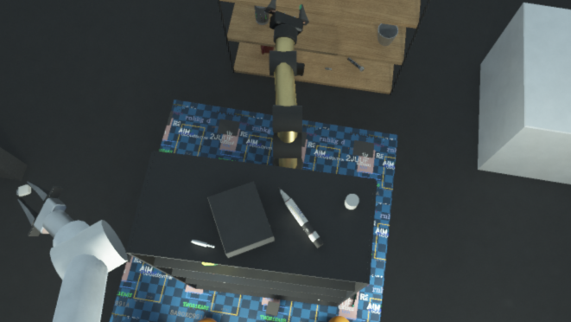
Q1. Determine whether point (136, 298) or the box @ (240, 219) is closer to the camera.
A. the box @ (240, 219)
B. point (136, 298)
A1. A. the box @ (240, 219)

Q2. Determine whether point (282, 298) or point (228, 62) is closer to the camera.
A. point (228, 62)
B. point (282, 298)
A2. B. point (282, 298)

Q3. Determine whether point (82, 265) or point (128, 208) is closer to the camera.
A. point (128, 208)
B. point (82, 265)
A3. B. point (82, 265)

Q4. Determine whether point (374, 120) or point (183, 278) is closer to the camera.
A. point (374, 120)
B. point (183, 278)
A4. B. point (183, 278)

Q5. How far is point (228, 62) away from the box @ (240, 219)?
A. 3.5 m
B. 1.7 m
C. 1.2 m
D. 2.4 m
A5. B. 1.7 m

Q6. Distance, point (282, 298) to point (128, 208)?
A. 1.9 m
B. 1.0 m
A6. B. 1.0 m

